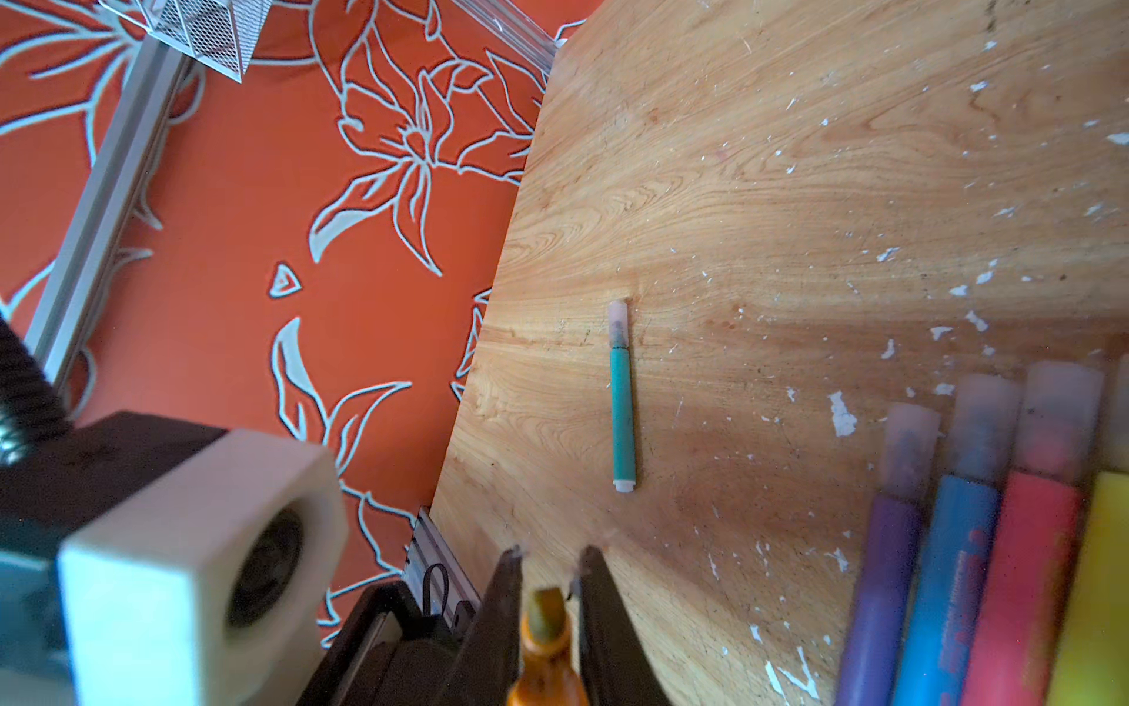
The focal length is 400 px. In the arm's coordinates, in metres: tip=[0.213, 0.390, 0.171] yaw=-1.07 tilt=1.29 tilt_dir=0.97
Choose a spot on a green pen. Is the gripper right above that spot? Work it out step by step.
Green pen: pixel (624, 415)
Where the gripper would land: (547, 567)
Gap right in the picture ≈ -0.106 m, after correcting for the viewing angle (in raw pixels, the point is right of the landing spot)
Gap up in the picture ≈ 0.102 m
Picture right, in the arm's axes = (cos(yaw), sin(yaw)) = (cos(-1.07), sin(-1.07)) = (0.480, -0.877)
Picture up, in the arm's axes = (-sin(yaw), cos(yaw)) = (0.877, 0.480)
Move = gap right × picture right + gap up × picture up = -0.106 × (0.480, -0.877) + 0.102 × (0.877, 0.480) = (0.039, 0.142) m
Goal = tip + move = (0.213, 0.390) + (0.039, 0.142) = (0.252, 0.532) m
Distance to move = √(0.039² + 0.142²) = 0.147 m
Lined up (within 0.02 m)? 0.147 ≥ 0.02, so no
